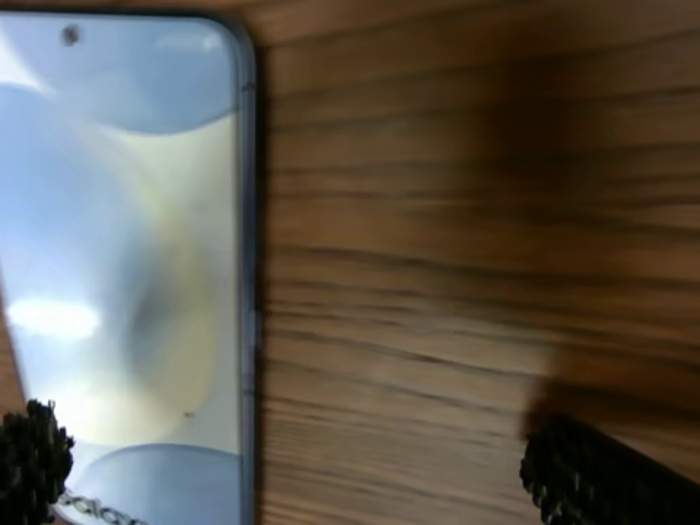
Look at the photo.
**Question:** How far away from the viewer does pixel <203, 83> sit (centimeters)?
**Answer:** 8.4

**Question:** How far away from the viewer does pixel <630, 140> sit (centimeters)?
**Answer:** 8.1

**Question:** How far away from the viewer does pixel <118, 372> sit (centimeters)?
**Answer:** 11.8

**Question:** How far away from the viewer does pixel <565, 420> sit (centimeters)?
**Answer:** 9.2

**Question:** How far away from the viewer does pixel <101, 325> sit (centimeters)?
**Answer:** 11.3

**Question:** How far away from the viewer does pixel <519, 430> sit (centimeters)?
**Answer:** 10.7

